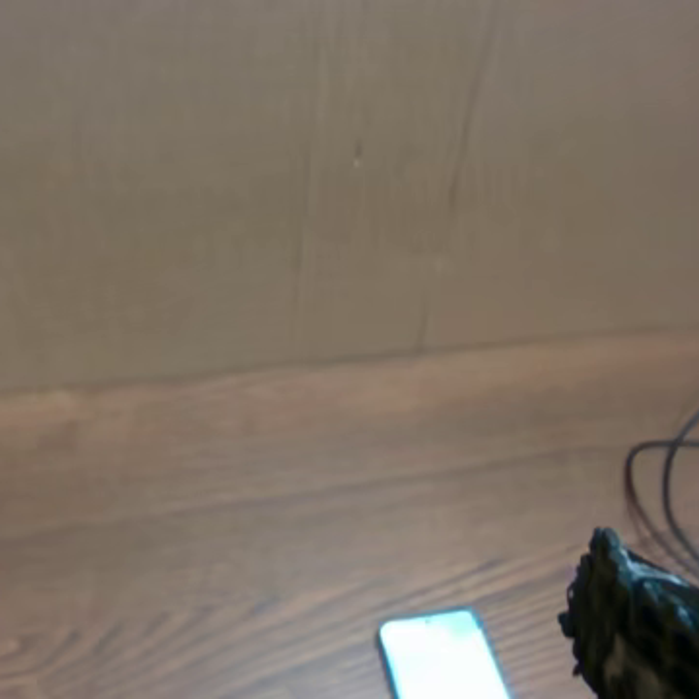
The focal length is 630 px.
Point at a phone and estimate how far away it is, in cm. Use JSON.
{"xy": [433, 643], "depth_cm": 44.5}
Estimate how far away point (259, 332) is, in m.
0.65
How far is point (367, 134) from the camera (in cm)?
53.9
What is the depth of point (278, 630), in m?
0.46
